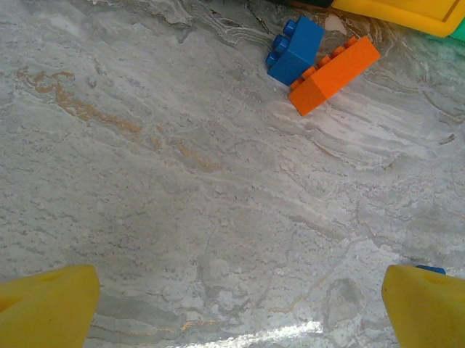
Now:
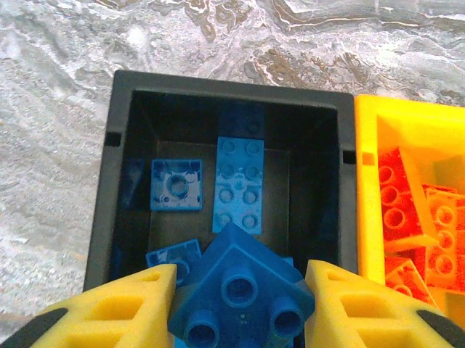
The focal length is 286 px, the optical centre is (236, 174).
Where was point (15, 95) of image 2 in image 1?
out of view
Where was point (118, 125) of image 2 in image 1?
out of view
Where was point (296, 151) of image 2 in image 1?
out of view
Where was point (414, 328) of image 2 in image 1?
on the gripper
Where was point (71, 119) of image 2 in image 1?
out of view
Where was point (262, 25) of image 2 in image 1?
out of view
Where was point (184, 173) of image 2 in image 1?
out of view
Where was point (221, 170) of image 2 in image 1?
out of view
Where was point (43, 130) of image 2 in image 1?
out of view
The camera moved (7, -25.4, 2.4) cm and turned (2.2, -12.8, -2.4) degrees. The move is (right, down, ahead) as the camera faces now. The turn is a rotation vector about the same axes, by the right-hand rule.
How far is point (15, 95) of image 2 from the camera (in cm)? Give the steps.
Match in image 1: out of view, so can't triangulate
Depth by eye ≈ 20.4 cm
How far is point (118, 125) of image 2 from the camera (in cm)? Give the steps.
Match in image 1: out of view, so can't triangulate
Depth by eye ≈ 12.9 cm
